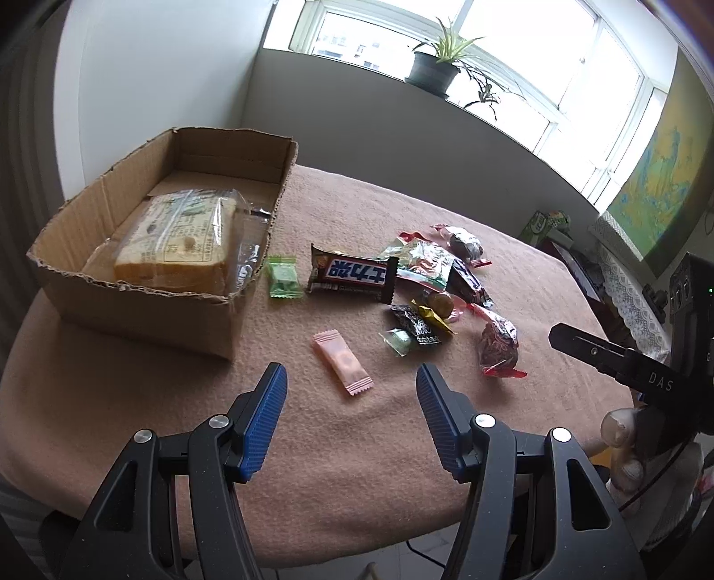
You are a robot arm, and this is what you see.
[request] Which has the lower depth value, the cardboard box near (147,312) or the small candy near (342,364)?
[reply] The cardboard box
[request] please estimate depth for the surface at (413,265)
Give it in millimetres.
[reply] 262 mm
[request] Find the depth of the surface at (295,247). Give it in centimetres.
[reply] 24.5 cm
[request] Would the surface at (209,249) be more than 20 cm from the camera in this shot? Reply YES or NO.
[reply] NO
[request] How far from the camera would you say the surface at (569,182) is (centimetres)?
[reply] 77.8 cm
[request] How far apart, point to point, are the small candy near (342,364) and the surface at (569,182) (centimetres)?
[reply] 118.5 cm
